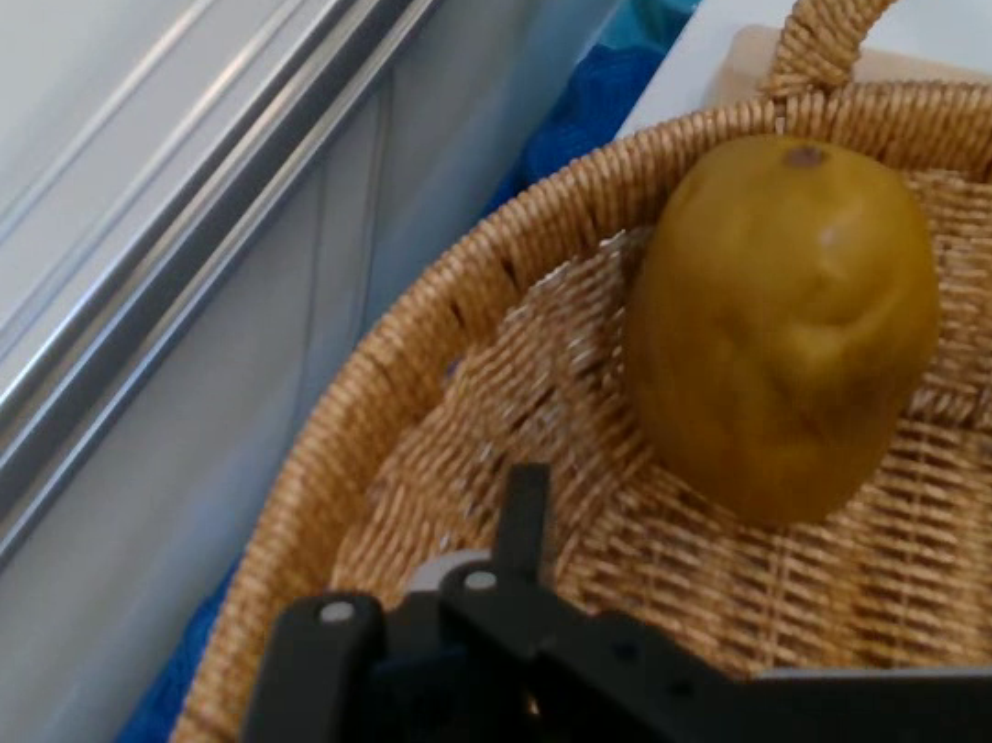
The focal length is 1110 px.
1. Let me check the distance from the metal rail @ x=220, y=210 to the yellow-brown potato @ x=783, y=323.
9.8in.
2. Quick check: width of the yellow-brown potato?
2.4in.
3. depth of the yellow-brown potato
8.3in.
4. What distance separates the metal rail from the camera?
15.4in.
